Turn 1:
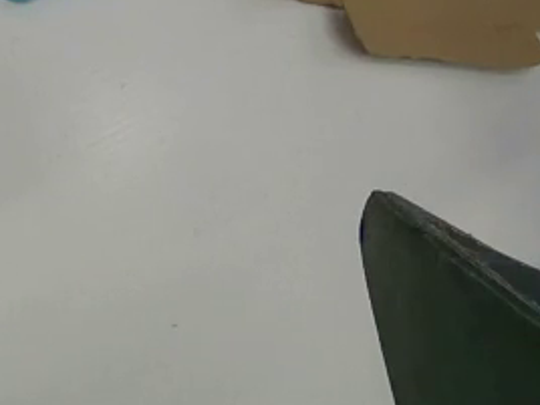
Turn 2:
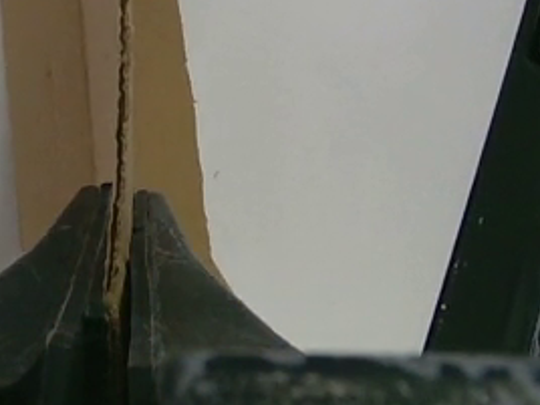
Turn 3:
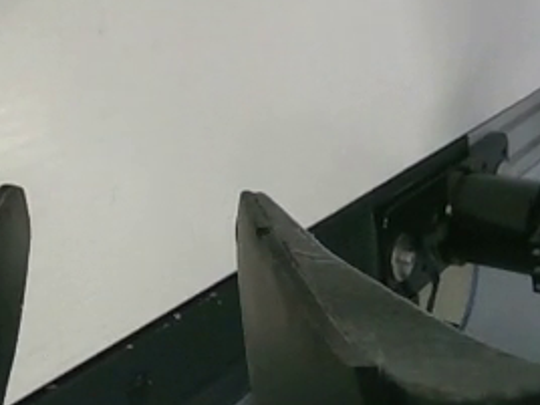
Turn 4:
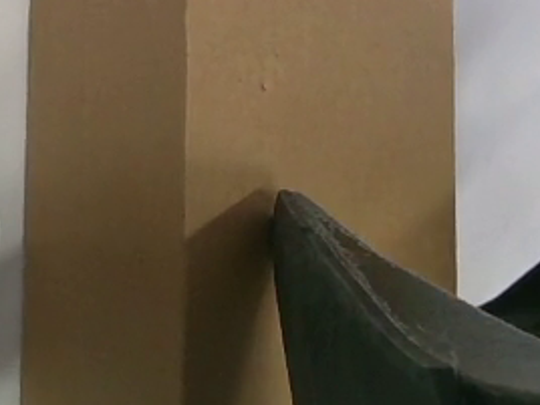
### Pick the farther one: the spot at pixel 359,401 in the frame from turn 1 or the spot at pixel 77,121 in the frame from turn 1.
The spot at pixel 359,401 in the frame from turn 1

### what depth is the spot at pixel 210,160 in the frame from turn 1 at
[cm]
Roughly 55.8 centimeters

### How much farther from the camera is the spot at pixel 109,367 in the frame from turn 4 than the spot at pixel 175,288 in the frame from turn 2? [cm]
5.7 centimeters

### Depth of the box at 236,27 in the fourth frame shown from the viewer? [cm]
Roughly 14.2 centimeters

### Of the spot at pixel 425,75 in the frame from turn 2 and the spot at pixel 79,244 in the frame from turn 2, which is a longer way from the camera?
The spot at pixel 425,75 in the frame from turn 2

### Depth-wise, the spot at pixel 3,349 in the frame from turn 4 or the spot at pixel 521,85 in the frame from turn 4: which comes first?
The spot at pixel 3,349 in the frame from turn 4

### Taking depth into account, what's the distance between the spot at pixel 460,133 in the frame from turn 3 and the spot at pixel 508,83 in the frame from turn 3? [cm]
Roughly 9.3 centimeters

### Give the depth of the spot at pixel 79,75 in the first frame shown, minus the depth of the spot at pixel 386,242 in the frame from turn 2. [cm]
7.6 centimeters

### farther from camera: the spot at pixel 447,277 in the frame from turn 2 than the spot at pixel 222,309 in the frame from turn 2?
Yes

